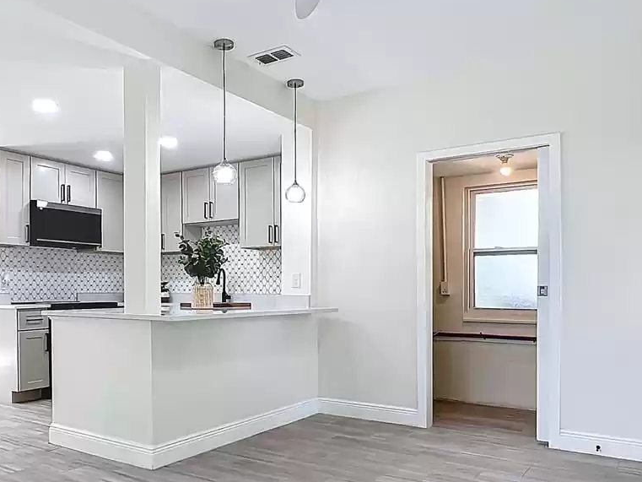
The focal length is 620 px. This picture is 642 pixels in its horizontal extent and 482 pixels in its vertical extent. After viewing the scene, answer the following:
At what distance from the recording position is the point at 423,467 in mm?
3661

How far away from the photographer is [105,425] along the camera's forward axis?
3.72m

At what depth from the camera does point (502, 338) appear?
19.1 feet

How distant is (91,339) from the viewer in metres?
3.83

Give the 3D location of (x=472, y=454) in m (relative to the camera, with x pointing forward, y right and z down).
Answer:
(3.98, 0.96, 1.39)

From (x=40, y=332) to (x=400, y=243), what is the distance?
3.58 metres

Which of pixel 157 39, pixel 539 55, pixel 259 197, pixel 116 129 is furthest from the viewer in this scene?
pixel 259 197

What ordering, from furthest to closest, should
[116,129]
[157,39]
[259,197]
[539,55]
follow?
[259,197]
[116,129]
[539,55]
[157,39]

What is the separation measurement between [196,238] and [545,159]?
4515 mm

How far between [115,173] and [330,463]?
4.83m

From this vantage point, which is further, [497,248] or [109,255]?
[109,255]

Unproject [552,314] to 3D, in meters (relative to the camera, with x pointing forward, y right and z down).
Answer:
(4.22, 1.51, 0.50)

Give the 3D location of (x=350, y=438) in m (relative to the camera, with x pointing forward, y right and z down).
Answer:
(4.32, 0.20, 1.41)

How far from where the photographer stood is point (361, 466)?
3.64 meters

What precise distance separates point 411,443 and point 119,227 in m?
4.66

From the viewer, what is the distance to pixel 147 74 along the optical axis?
151 inches

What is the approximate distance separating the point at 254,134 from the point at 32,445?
3289 mm

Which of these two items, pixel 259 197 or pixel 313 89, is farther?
pixel 259 197

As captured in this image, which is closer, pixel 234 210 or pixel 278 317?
pixel 278 317

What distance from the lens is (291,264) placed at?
529 centimetres

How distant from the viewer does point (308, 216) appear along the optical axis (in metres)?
5.26

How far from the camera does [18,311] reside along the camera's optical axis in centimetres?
562

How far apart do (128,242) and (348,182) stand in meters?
2.03
